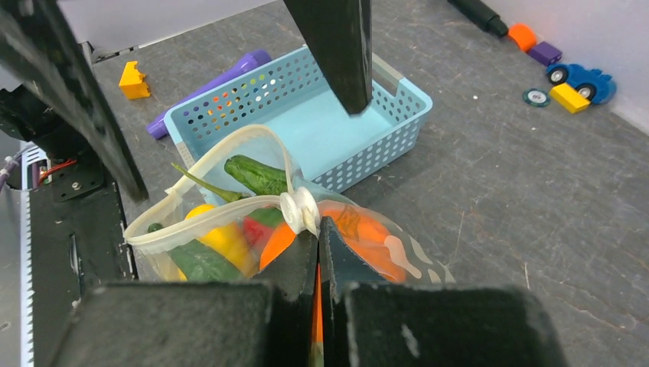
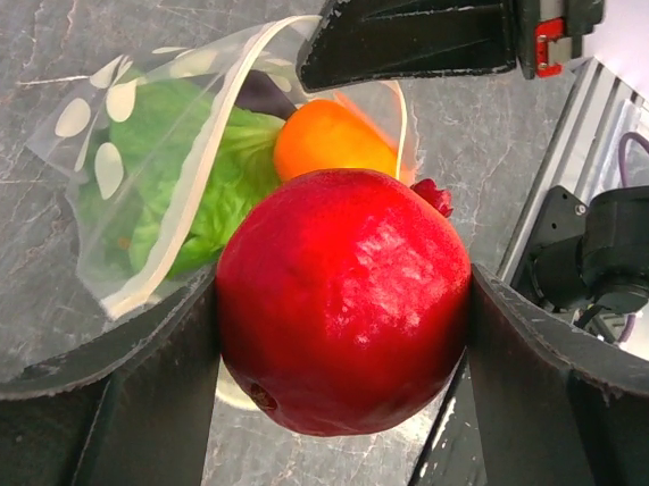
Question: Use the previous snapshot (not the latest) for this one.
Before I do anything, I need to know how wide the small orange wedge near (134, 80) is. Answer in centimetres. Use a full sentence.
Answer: The real-world width of the small orange wedge near (134, 80) is close to 4.4 centimetres.

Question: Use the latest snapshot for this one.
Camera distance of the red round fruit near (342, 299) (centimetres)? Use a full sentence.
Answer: Along the camera's viewing axis, the red round fruit near (342, 299) is 11.1 centimetres out.

